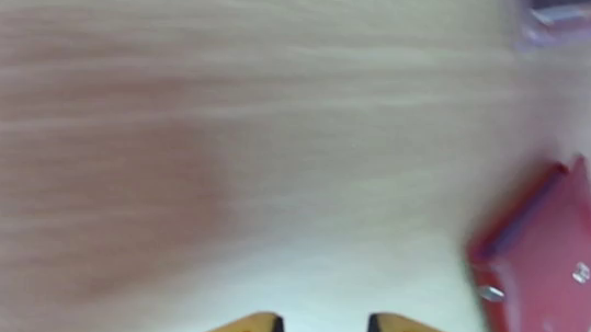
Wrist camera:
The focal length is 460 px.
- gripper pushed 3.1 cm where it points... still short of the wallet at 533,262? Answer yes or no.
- Yes
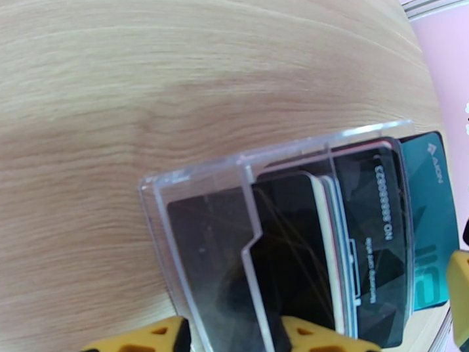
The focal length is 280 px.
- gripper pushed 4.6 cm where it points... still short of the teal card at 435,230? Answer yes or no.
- No
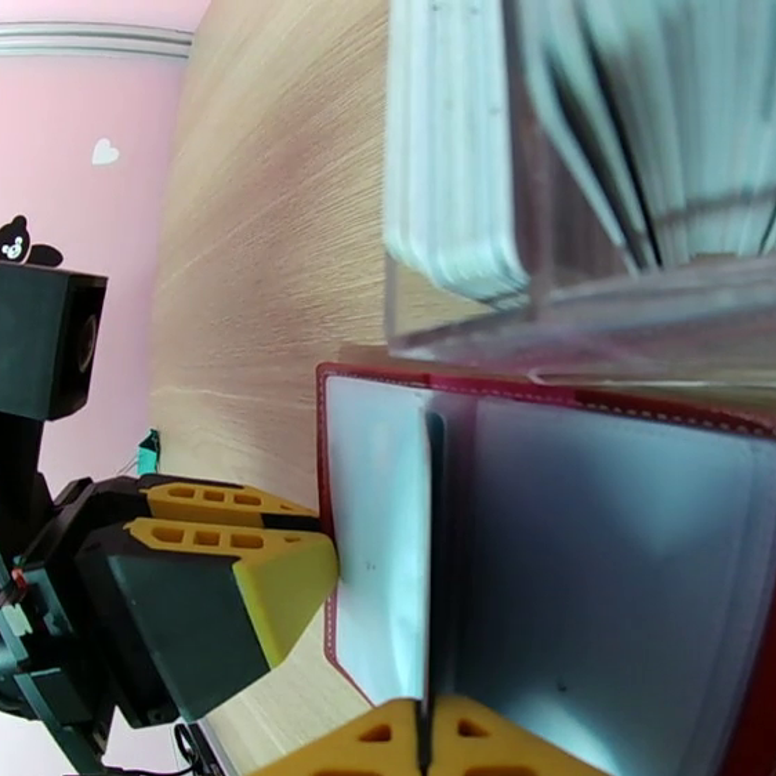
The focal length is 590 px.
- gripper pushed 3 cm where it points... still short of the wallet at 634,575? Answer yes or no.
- No
